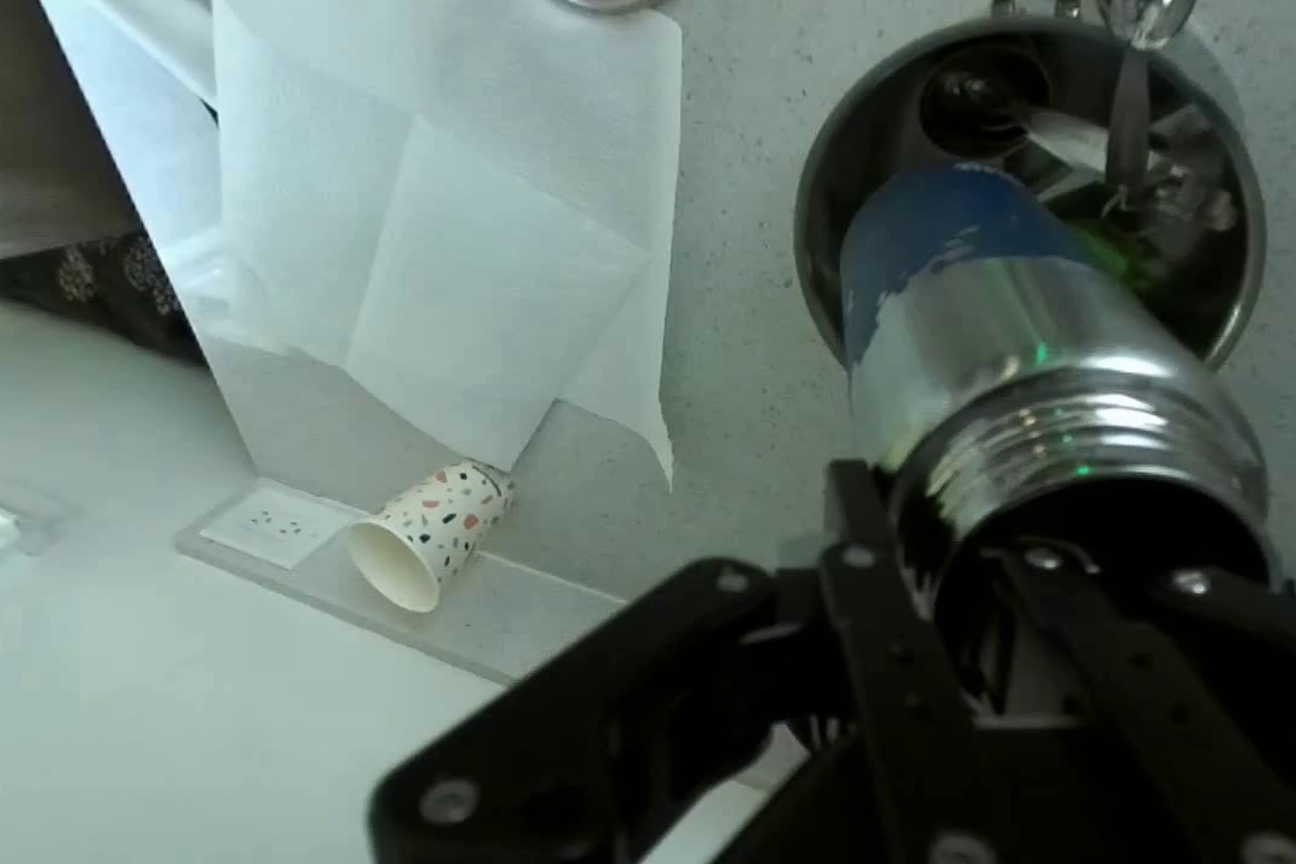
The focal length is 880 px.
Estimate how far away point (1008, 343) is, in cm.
15.8
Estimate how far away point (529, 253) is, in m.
0.543
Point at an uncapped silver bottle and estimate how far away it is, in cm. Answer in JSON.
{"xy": [1031, 323], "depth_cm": 16.2}
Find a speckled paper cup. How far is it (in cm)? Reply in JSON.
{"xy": [437, 527], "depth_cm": 64.6}
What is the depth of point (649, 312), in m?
0.549
